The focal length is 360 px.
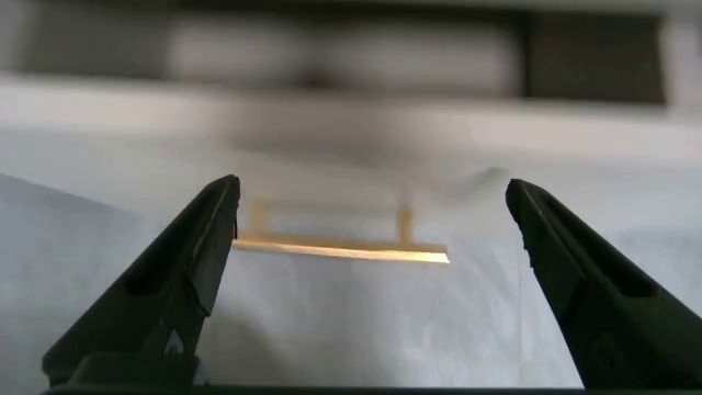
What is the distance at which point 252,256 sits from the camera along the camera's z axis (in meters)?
0.635

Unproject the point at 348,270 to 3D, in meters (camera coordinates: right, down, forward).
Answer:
(-0.003, 0.129, 0.627)

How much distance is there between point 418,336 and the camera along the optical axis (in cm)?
59.8

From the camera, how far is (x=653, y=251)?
0.631m

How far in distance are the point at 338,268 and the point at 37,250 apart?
561 millimetres

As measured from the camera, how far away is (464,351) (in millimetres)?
589

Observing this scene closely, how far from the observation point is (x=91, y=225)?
2.179 ft

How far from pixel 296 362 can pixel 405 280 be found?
0.755 ft

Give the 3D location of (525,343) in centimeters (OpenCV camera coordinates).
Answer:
(29.1, 24.4, 58.9)

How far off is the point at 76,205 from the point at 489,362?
2.598 ft

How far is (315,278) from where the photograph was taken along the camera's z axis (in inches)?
24.64

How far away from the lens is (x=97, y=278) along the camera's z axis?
0.645 m

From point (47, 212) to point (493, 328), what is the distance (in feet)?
2.745

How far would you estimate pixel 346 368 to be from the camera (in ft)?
1.960

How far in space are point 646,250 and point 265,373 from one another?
699 mm

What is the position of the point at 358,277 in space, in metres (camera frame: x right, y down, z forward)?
(0.015, 0.140, 0.624)

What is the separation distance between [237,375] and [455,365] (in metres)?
0.363

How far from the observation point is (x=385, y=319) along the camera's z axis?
0.607 metres
